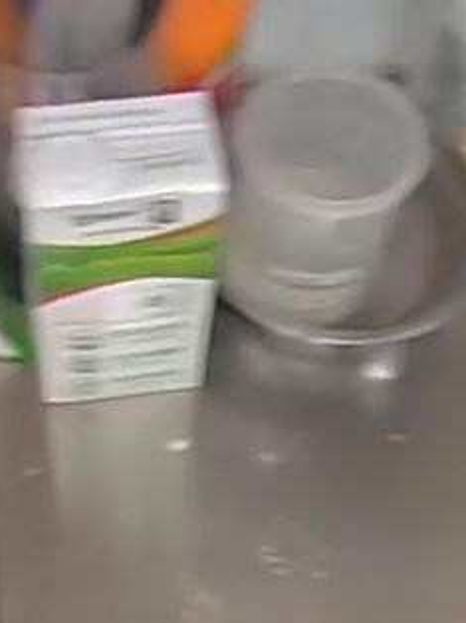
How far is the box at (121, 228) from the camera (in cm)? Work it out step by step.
Edge pixels: (119, 98), (119, 398)
Actual size ~ 15.7 cm
Apparent size = 398 - 98 = 300 px
Focal length ~ 1130 px
Depth = focal length * actual size / apparent size = 1130 * 15.7 / 300 = 59.1 cm
